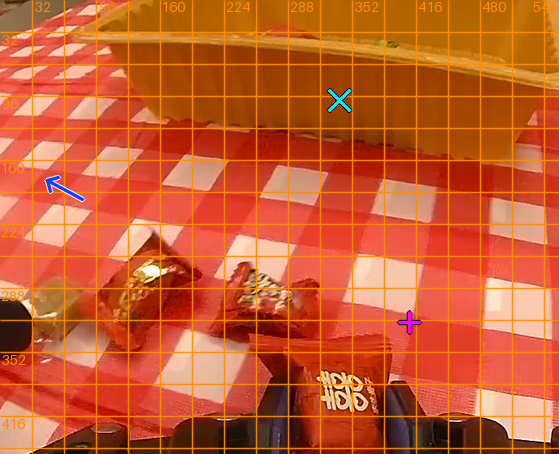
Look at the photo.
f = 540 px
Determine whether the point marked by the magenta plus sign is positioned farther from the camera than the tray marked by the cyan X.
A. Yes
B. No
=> B
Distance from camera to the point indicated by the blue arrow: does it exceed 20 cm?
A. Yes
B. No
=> A
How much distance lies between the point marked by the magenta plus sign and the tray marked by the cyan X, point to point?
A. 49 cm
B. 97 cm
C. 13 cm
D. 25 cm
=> C
